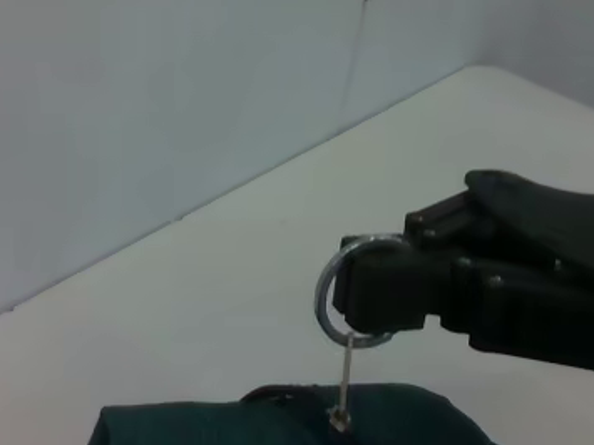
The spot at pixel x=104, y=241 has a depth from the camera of 56.9 cm.
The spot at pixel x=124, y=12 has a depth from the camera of 48.5 cm.
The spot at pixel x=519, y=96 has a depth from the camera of 84.5 cm.
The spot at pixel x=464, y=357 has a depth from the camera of 57.8 cm.
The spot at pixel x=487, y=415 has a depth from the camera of 54.3 cm.
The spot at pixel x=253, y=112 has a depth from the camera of 62.2 cm.
